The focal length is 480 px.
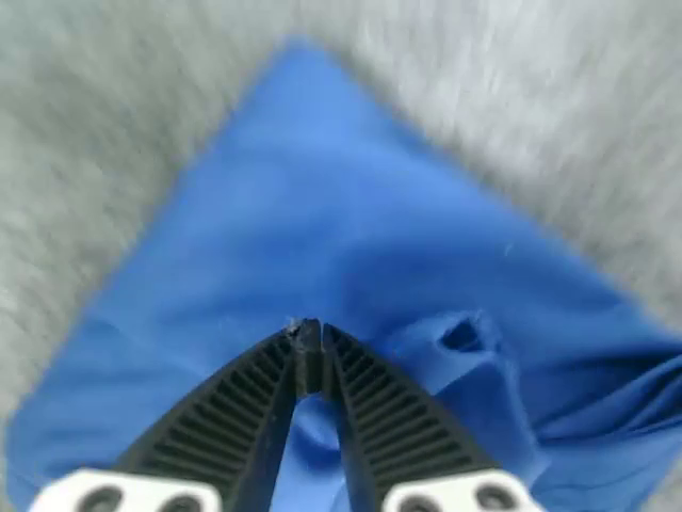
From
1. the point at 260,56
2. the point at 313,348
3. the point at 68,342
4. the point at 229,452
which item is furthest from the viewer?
the point at 68,342

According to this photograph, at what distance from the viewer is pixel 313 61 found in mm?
140

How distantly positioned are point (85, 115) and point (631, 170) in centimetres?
16.8

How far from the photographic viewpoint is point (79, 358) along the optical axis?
16.6 centimetres

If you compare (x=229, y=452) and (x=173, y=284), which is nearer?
(x=229, y=452)

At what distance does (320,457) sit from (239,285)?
2.40 inches

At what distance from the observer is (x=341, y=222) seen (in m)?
0.149

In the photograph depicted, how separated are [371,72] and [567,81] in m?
0.058

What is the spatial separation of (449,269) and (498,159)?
0.037m

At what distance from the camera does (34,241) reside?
158 millimetres

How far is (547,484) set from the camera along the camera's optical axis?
17.1 cm

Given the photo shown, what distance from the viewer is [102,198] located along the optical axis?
0.154 metres

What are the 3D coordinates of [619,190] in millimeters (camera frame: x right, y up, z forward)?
(88, 19, 151)

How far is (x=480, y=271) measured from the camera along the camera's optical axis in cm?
14.9

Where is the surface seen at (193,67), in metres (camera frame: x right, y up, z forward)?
(-0.043, 0.055, 0.144)

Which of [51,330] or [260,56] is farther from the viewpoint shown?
[51,330]

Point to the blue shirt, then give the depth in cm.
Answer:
[426, 236], 15.0 cm

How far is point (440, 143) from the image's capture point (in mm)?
149
